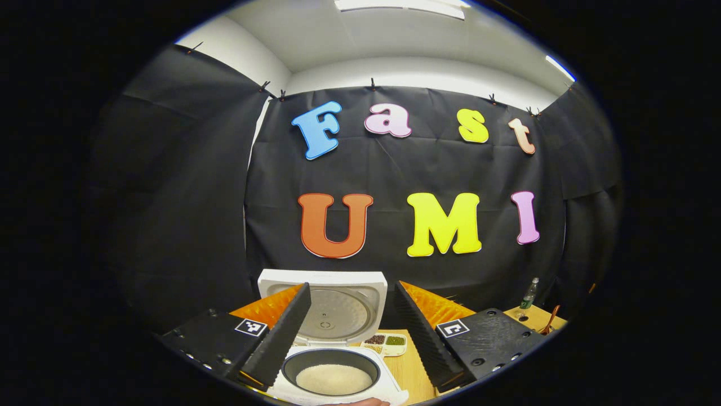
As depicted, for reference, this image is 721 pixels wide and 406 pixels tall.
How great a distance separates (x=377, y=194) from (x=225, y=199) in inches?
26.51

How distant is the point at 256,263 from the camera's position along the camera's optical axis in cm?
71.2

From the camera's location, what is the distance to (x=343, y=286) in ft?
0.925

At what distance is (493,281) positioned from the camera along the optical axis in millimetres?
603

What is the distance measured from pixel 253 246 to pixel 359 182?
596mm

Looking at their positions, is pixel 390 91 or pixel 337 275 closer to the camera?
pixel 337 275

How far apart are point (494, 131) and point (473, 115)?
0.517 feet

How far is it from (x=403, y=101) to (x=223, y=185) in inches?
39.86

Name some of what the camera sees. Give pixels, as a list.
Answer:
- open rice cooker [338,361]

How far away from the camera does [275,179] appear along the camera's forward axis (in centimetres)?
77.3

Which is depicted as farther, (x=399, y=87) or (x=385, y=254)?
(x=399, y=87)

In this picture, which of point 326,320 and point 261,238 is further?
point 261,238

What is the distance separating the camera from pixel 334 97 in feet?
2.743

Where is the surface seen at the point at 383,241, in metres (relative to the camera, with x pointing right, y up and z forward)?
(0.095, -0.160, 0.714)

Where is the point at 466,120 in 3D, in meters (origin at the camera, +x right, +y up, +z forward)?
(0.575, 0.527, 0.746)

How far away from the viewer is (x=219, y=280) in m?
0.534

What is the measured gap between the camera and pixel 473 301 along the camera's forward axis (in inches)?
23.91

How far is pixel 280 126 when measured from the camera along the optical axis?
82.4 cm
